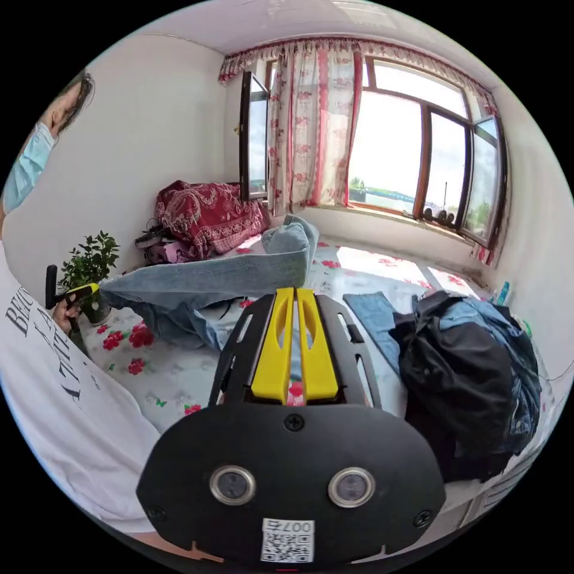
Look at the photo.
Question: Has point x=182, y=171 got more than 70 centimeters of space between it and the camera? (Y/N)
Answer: Y.

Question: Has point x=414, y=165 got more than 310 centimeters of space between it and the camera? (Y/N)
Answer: N.

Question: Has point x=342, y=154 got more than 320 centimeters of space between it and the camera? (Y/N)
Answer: N.

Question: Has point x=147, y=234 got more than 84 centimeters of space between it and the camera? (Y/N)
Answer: Y.

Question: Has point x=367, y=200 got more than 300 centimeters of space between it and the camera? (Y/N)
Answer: N.

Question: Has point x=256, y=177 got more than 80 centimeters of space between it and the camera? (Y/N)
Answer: Y.

